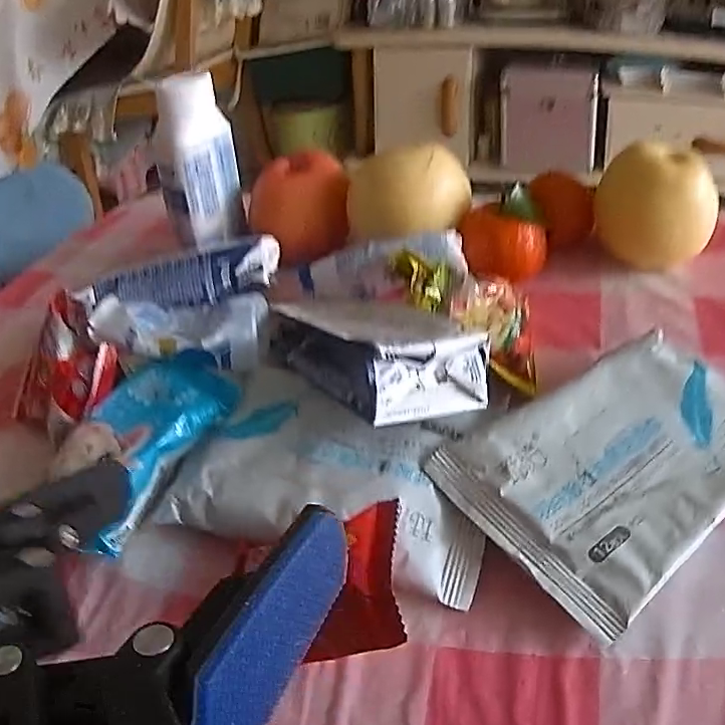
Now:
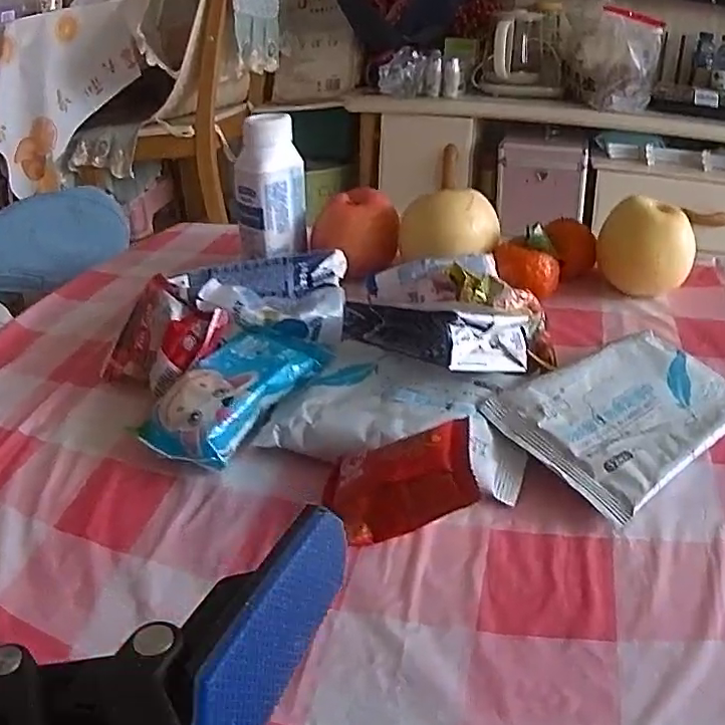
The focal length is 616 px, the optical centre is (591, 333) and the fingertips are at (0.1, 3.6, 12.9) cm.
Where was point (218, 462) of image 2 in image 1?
[107, 550]
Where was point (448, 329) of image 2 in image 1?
[371, 368]
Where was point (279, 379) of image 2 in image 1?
[174, 435]
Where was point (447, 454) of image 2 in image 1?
[364, 566]
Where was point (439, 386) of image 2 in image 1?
[371, 435]
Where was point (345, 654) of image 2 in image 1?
out of view
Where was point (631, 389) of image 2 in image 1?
[630, 426]
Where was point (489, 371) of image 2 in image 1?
[434, 415]
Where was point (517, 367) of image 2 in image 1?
[474, 403]
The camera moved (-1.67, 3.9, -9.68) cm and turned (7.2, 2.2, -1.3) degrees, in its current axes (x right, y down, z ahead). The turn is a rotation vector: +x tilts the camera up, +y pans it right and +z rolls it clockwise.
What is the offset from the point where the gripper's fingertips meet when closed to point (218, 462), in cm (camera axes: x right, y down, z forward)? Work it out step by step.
Match in image 1: (107, 550)
Lens distortion: too large to triangulate
Estimated depth: about 24.8 cm
Right of the camera: about -17.6 cm
Down from the camera: about 6.1 cm
From the fingertips = (right, down, depth) - fingertips = (-17.6, 6.1, 24.8) - (0.1, 3.6, 12.9) = (-17.7, 2.5, 11.9) cm
Between the fingers? no
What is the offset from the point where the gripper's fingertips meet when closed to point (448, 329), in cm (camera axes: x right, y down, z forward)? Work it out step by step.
Match in image 1: (371, 368)
Lens distortion: small
Without the rotation = (371, 368) rotated by (-7.2, -2.2, 1.3) degrees = (339, 442)
Shift in y = 442 - 329 = 113 px
Pixels from centre = 442 - 333 = 109 px
Depth = (focal length * move down - pixels from centre * move ahead) / shift = (616 * 3.9 - 109 * (-9.68)) / 113 = (2402.4 - (-1055.12)) / 113 = 3457.52 / 113 = 30.6 cm
Right of the camera = (x - centre x) * depth / focal length = (448 - 591) * 30.6 / 616 = -7.1 cm
Down from the camera = (y - centre y) * depth / focal length = (329 - 333) * 30.6 / 616 = -0.2 cm
From the fingertips = (right, down, depth) - fingertips = (-7.1, -0.2, 30.6) - (0.1, 3.6, 12.9) = (-7.2, -3.8, 17.7) cm
Between the fingers? no
